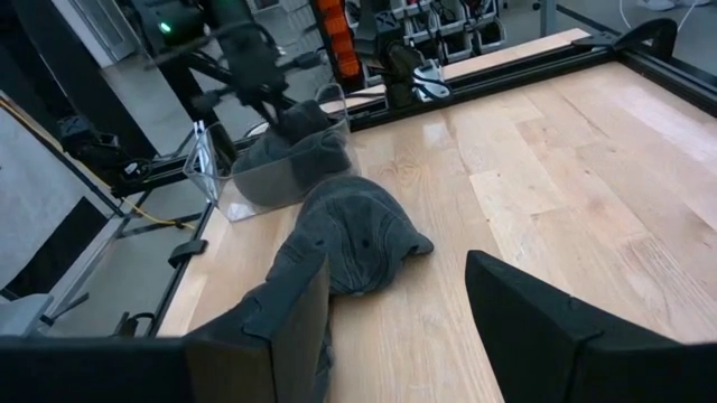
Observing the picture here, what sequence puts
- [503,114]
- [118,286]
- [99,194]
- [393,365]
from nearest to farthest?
[393,365] < [503,114] < [118,286] < [99,194]

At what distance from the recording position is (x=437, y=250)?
41.5 cm

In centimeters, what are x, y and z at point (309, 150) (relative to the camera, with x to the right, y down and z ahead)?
(-7.3, -7.9, 52.7)

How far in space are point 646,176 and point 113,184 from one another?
2.983 ft

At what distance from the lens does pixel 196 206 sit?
2.501 meters

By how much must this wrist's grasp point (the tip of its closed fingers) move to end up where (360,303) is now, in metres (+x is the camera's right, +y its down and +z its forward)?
(-0.011, 0.088, 0.283)

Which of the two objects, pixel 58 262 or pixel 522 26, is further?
pixel 522 26

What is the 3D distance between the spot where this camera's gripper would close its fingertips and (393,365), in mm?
255

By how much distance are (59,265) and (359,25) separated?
2531mm

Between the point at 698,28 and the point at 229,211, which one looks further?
the point at 698,28

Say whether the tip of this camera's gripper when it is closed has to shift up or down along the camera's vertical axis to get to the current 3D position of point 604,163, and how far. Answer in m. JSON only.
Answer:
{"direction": "up", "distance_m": 0.068}

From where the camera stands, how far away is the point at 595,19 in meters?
2.505

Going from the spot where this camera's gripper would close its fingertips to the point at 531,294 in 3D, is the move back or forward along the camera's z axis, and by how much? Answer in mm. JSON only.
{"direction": "back", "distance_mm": 35}

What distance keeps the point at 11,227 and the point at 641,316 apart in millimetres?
2716

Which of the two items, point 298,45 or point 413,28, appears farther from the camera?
point 298,45

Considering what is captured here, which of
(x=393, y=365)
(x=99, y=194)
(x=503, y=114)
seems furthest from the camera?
(x=99, y=194)

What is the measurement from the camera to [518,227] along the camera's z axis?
404 mm

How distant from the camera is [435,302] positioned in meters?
0.365

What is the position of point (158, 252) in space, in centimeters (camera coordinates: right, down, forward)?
(-123.9, 29.2, 222.0)

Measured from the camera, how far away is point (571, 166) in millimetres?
450

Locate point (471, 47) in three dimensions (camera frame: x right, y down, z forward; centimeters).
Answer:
(66.9, -95.1, 218.6)

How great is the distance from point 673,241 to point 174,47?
580mm

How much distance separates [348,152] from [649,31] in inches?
20.80

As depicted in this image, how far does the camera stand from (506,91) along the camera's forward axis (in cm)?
63.8

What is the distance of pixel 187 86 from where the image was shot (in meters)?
0.638

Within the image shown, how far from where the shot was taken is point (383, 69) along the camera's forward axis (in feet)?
2.035

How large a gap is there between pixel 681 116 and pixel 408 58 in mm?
384
